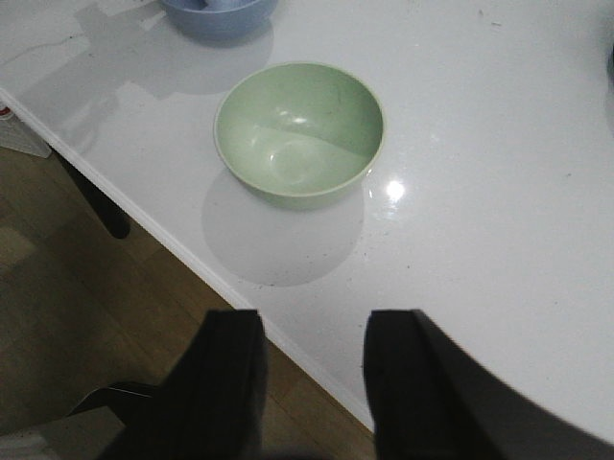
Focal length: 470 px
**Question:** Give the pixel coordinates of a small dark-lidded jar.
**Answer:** This image doesn't seem to have a small dark-lidded jar in it.

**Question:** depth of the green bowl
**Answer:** 0.421 m

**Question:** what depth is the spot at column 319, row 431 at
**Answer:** 1.027 m

